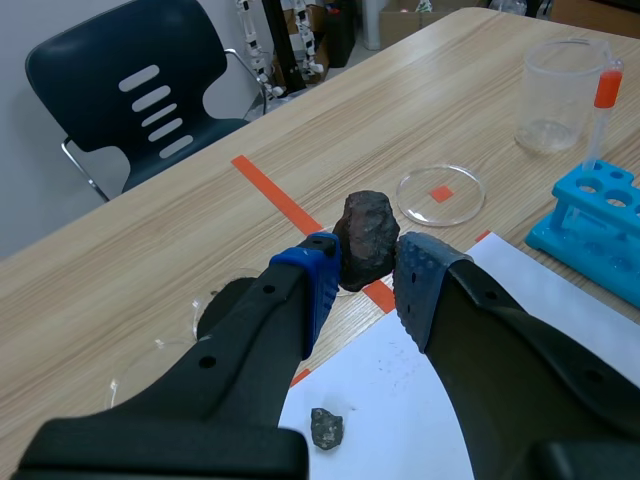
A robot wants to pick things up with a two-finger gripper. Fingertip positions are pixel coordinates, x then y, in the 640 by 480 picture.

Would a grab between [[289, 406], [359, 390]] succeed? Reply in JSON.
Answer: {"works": false, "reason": "slips"}

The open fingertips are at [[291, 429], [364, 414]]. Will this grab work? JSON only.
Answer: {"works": true}

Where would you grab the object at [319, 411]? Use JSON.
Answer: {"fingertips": [[301, 452], [356, 411]]}

